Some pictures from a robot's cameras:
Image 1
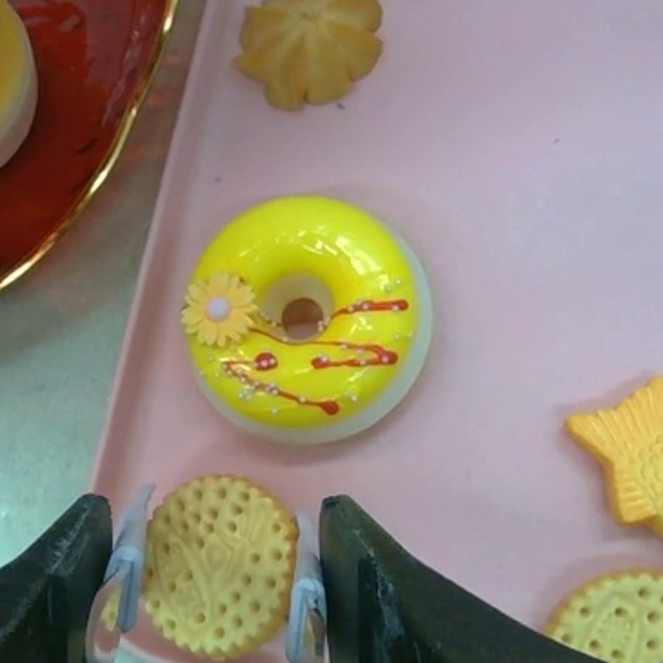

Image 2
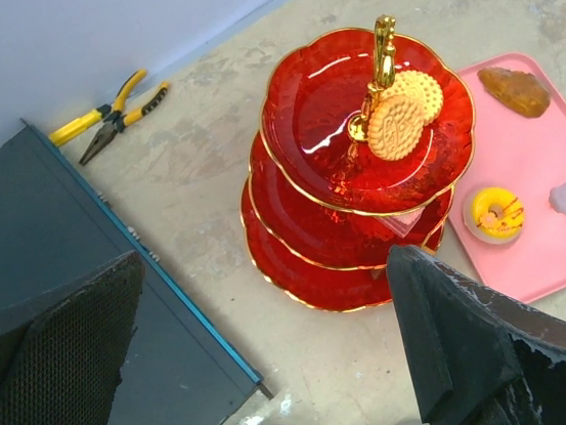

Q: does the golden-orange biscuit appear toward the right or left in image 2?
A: right
